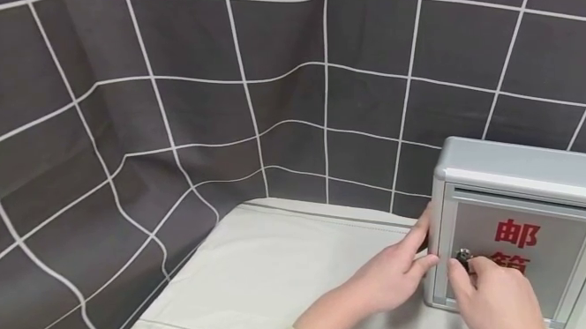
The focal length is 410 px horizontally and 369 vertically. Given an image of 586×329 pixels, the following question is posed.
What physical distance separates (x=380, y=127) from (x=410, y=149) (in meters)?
0.067

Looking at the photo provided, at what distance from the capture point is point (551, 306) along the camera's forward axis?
1.654ft

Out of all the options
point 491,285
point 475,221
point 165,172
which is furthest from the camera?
point 165,172

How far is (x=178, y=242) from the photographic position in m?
0.746

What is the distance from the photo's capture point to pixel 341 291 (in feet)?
1.675

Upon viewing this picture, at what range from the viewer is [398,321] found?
23.67 inches

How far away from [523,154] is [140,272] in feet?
1.849

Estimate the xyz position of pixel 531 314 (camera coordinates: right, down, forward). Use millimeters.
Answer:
(253, 182, 410)

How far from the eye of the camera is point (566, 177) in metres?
0.406

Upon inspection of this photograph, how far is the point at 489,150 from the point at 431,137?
0.155m

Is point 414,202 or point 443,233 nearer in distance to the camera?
point 443,233

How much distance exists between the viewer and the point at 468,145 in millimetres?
479

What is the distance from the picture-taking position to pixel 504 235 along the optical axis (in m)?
0.467

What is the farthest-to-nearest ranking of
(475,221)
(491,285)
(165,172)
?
(165,172) → (475,221) → (491,285)

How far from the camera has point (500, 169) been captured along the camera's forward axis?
434 mm

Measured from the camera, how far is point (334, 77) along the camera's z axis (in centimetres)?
61.0

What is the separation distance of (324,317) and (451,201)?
20.9 centimetres

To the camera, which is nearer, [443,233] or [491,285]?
[491,285]

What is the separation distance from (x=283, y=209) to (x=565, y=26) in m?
0.583

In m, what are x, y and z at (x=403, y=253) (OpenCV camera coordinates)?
(0.139, 0.125, 0.511)

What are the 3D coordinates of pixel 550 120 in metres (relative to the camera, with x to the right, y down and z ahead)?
(0.362, -0.068, 0.520)

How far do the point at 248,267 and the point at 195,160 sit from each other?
21.3 centimetres
